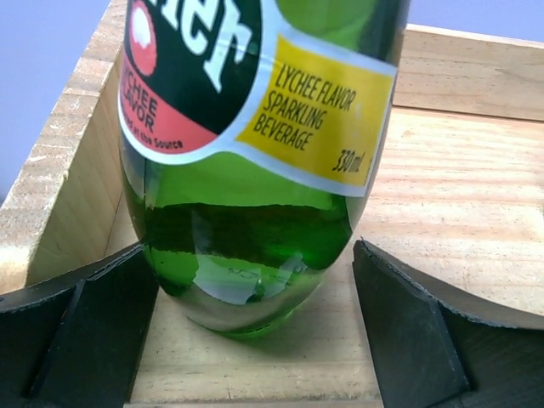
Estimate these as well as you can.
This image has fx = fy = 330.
Prompt: what depth is the spot at pixel (176, 362) at
Answer in m. Digits only.
Response: 0.129

Prompt: Which is closer to the camera if you compare the spot at pixel (420, 132) and the spot at pixel (382, 331)?
Response: spot at pixel (382, 331)

Prompt: Let me know whether the spot at pixel (207, 337) is farther from the camera than 0.2 metres.
Response: no

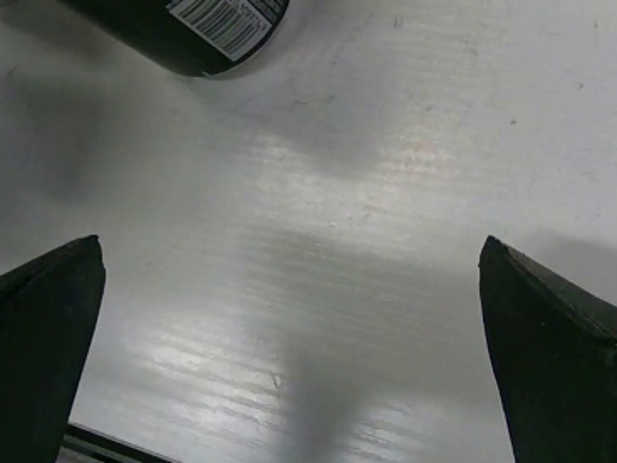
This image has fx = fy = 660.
Prompt: what depth is the spot at pixel (507, 15) at
Answer in m. Digits only.
Response: 0.176

Prompt: Let me know whether the spot at pixel (155, 421) is farther from the camera than 0.29 metres.
Response: no

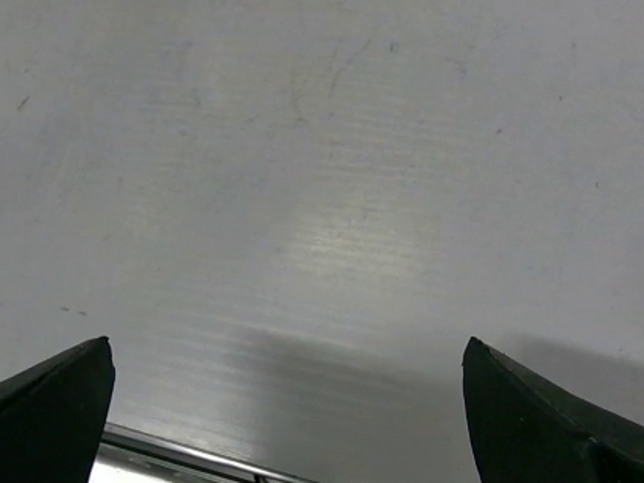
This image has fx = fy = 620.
Prompt: what depth is the spot at pixel (181, 189) at
Answer in m. Digits only.
Response: 0.211

Prompt: Let me know whether the spot at pixel (460, 170) is farther from the camera than 0.078 metres.
Response: yes

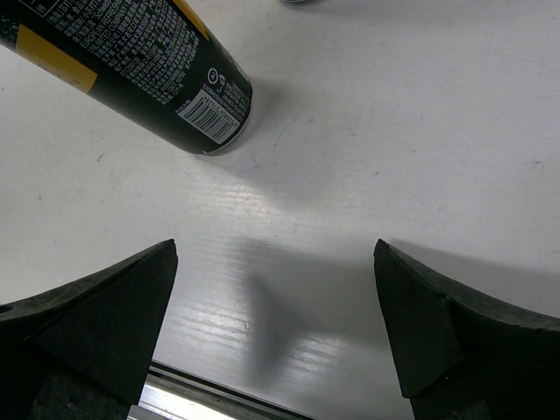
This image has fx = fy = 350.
Prompt: what depth is the spot at pixel (459, 135) at
Answer in m. Digits only.
Response: 0.150

Prompt: Let me know whether the spot at pixel (543, 136) is farther from the camera than 0.064 metres.
Response: yes

